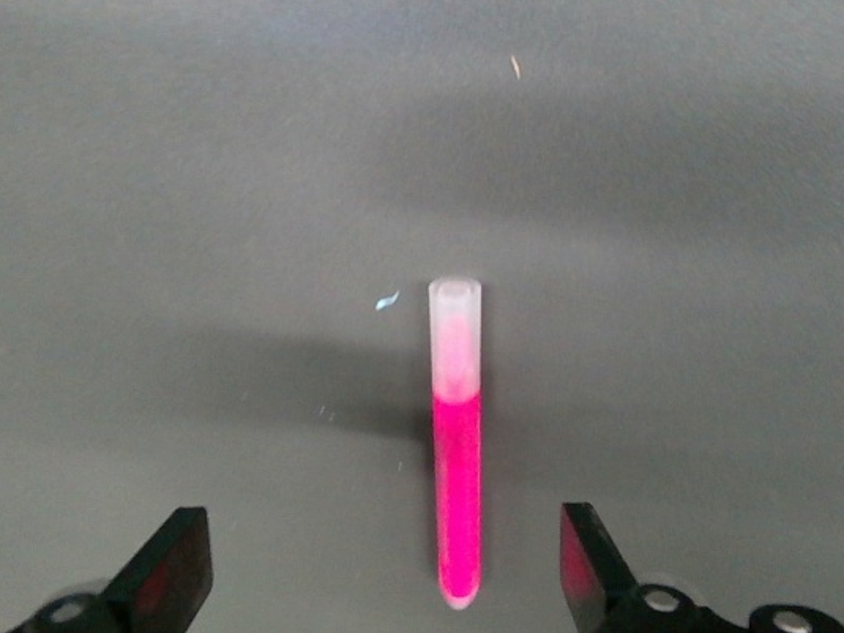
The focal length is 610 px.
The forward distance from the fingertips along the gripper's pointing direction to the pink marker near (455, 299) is 0.9 inches.
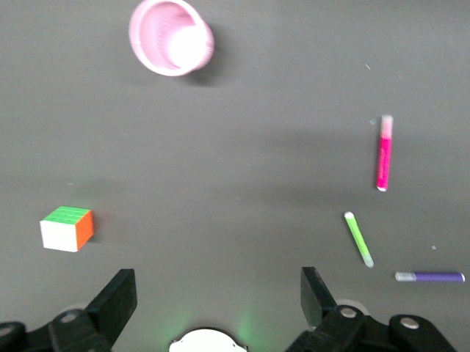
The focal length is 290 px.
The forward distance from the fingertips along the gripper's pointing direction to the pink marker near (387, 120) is 12.6 inches.
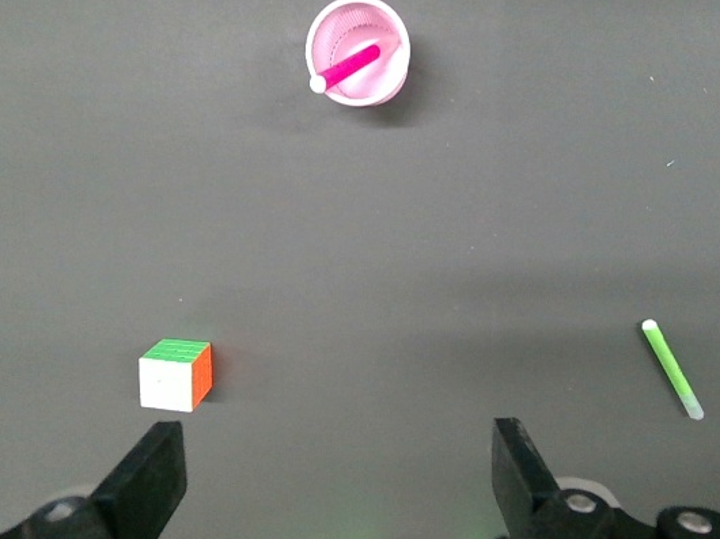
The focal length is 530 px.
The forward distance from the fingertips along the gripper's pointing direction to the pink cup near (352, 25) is 13.8 inches.
